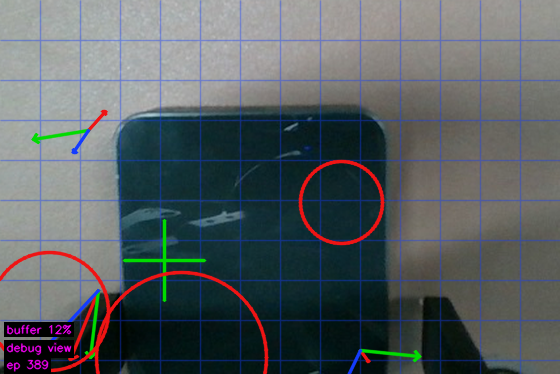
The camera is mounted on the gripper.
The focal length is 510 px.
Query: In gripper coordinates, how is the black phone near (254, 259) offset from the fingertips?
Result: Left by 0.005 meters; up by 0.026 meters; back by 0.022 meters.
